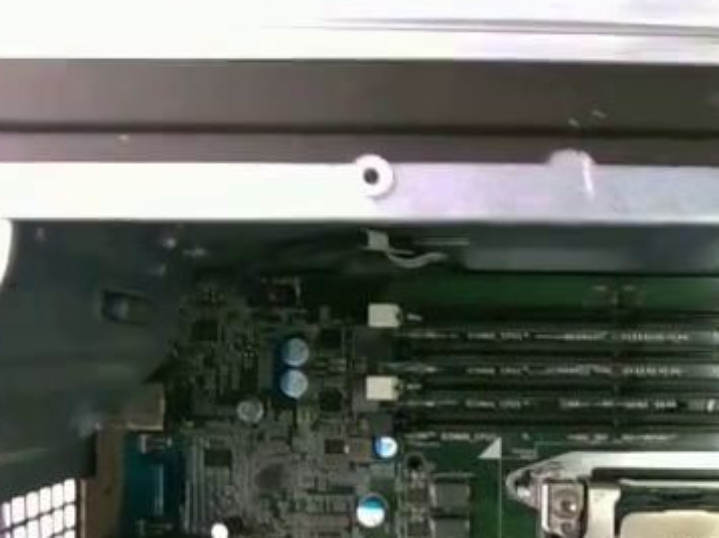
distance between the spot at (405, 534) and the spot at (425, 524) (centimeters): 0.7
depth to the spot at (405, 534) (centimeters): 23.2
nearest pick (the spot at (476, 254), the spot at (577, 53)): spot at (476, 254)
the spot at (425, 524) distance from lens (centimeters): 23.1
